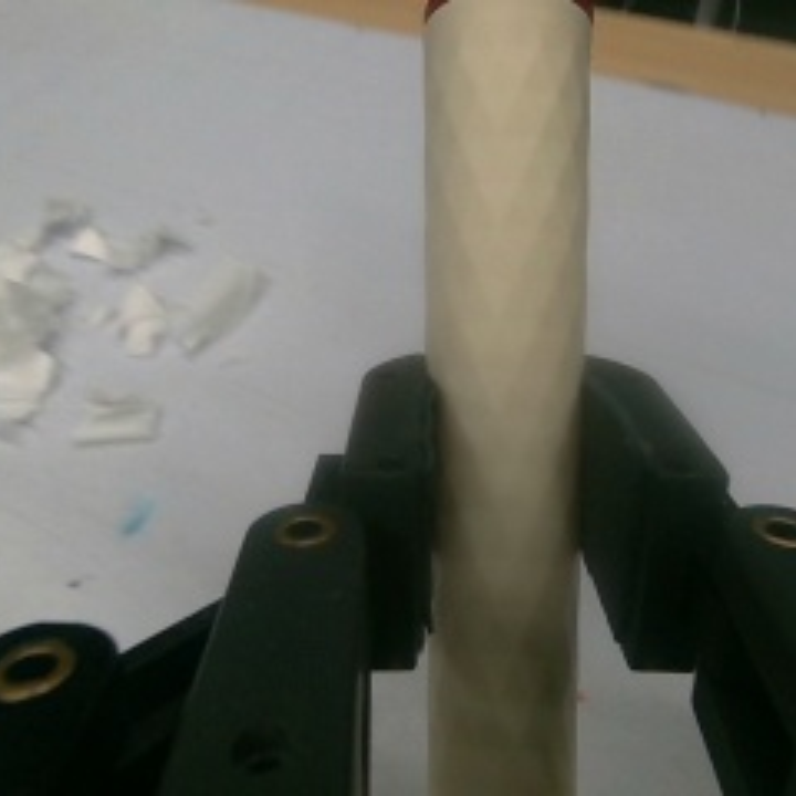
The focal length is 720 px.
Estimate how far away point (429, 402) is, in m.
0.092
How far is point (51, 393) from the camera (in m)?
0.235
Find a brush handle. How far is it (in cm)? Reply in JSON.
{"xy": [509, 296], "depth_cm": 9.0}
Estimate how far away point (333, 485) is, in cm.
8.2
